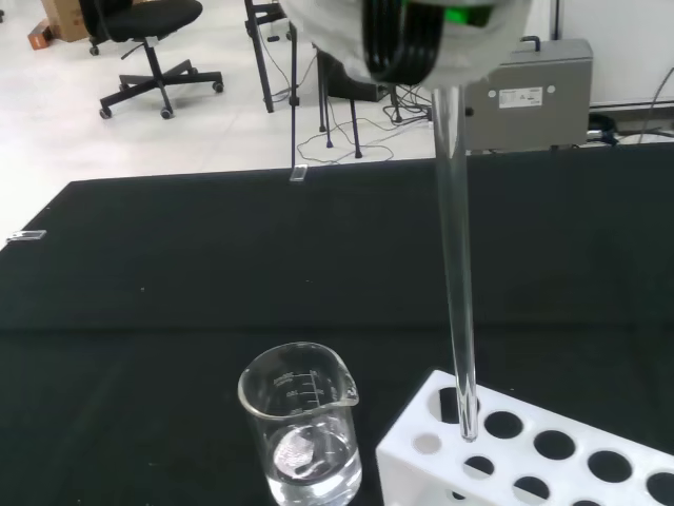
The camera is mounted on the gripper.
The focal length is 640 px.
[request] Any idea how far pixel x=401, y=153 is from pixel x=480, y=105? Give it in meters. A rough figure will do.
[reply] 0.5
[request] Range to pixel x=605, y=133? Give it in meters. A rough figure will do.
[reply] 2.4
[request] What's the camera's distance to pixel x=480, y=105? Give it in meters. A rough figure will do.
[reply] 2.2
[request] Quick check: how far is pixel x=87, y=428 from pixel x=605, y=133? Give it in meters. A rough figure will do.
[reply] 2.3
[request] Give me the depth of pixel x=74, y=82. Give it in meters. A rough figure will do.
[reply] 4.0
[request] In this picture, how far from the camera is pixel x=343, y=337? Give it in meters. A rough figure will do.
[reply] 0.6
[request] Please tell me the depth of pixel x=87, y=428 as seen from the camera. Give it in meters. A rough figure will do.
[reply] 0.5
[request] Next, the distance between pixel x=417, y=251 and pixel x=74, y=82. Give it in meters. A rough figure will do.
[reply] 3.9
